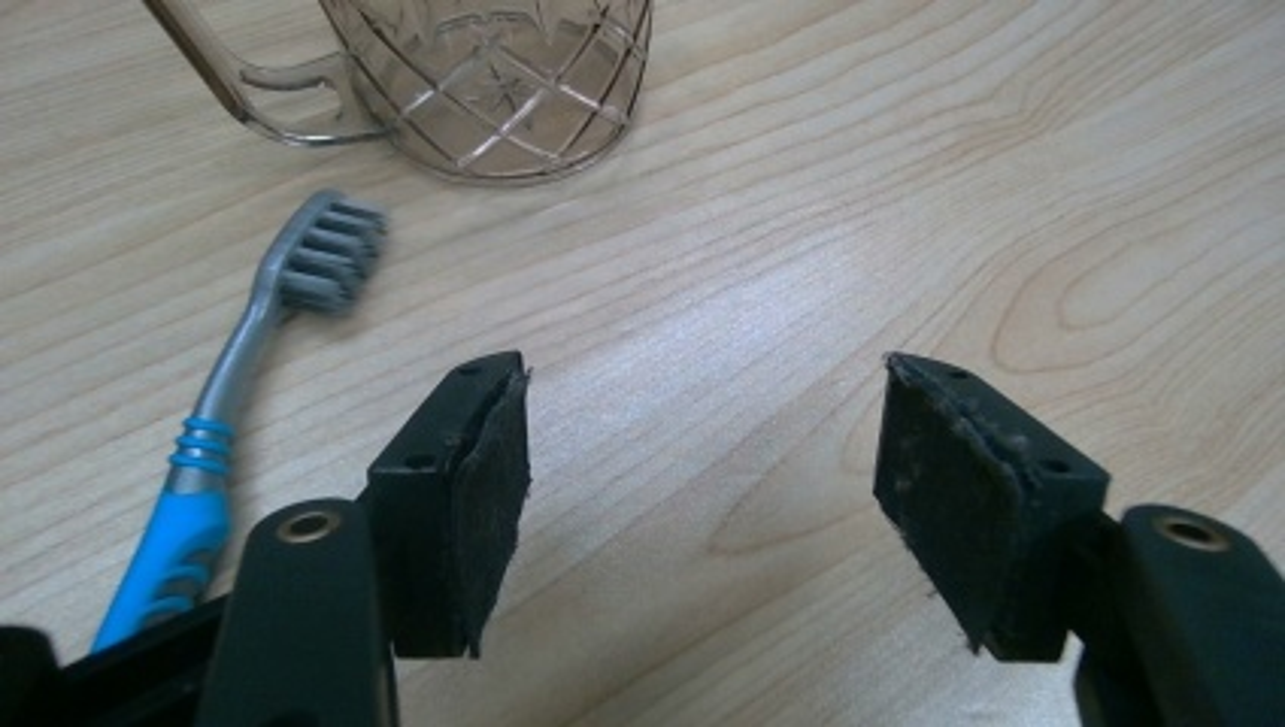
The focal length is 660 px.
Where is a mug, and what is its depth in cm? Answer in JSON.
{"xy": [492, 83], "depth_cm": 13.3}
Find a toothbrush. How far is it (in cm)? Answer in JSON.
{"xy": [319, 258], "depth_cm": 13.1}
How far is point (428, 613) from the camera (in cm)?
7.0
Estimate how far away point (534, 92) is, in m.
0.137
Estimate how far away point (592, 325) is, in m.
0.140
